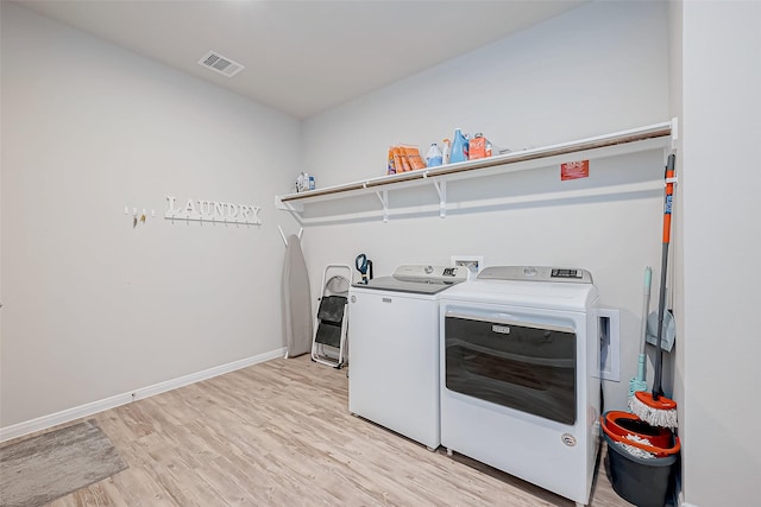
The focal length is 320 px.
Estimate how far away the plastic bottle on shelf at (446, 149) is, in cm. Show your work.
Edge pixels: (447, 138), (445, 164)
Actual size: about 20.2 cm
Size in the image = sqrt((447 - 445)^2 + (164 - 138)^2) = 26 px
Depth = focal length * actual size / size in the image = 320 * 20.2 / 26 = 248.6 cm
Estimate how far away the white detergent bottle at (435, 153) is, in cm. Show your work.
Edge pixels: (434, 142), (434, 167)
Actual size: about 18.6 cm
Size in the image = 167 - 142 = 25 px
Depth = focal length * actual size / size in the image = 320 * 18.6 / 25 = 238.1 cm
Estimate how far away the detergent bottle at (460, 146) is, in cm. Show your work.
Edge pixels: (459, 128), (458, 162)
Actual size: about 24.8 cm
Size in the image = sqrt((459 - 458)^2 + (162 - 128)^2) = 34 px
Depth = focal length * actual size / size in the image = 320 * 24.8 / 34 = 233.4 cm
